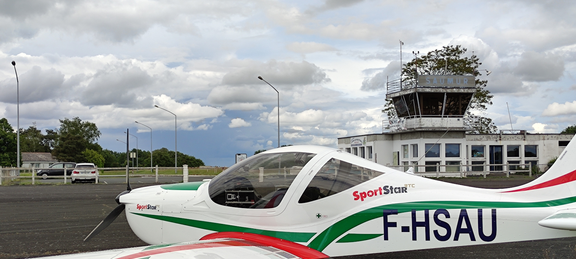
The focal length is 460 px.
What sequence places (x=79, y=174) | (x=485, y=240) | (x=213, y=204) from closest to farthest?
1. (x=485, y=240)
2. (x=213, y=204)
3. (x=79, y=174)

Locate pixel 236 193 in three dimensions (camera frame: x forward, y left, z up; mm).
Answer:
(5740, 640, -809)

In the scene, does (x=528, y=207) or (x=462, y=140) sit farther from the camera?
(x=462, y=140)

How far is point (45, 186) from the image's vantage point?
29966mm

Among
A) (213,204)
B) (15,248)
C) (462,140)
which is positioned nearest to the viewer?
(213,204)

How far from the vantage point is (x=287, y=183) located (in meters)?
5.57

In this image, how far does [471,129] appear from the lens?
43.6 metres

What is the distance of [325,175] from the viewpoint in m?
5.42

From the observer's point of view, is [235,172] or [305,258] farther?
[235,172]

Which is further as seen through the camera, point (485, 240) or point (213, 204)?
point (213, 204)

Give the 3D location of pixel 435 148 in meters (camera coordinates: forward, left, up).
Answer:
(41.51, -13.31, -1.75)

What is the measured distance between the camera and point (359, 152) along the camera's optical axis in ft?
153

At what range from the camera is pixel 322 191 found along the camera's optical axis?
5355 millimetres

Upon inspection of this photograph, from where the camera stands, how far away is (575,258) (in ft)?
24.1

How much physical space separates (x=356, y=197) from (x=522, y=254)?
14.7 feet

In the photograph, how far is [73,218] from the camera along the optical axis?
1292cm

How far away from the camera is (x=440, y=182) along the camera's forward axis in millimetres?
5507

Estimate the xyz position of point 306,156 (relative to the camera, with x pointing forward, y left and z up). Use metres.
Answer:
(5.64, -0.22, -0.34)

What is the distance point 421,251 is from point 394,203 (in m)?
3.73

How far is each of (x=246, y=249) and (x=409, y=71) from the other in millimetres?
46297

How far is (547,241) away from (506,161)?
1527 inches

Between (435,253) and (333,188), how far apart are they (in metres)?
3.94

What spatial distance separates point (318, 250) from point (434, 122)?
37.8 metres
